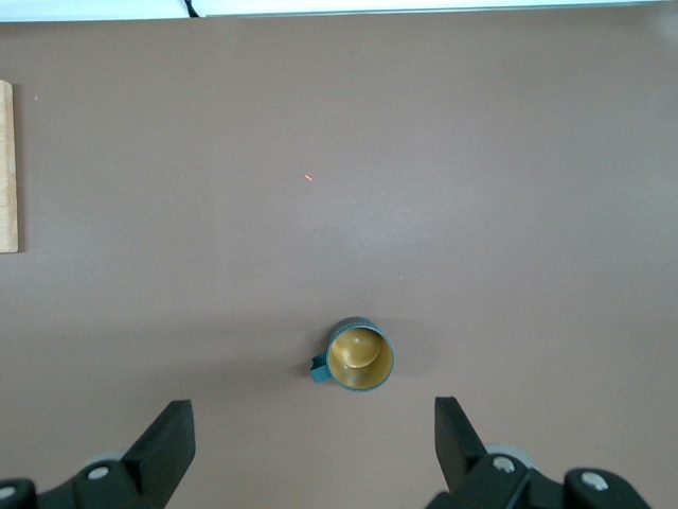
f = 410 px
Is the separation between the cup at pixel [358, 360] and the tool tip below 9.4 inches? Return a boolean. False
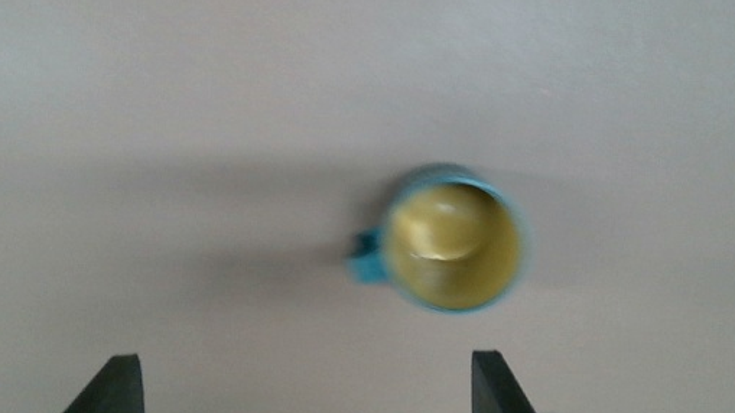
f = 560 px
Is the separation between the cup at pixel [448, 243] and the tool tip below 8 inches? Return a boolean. False
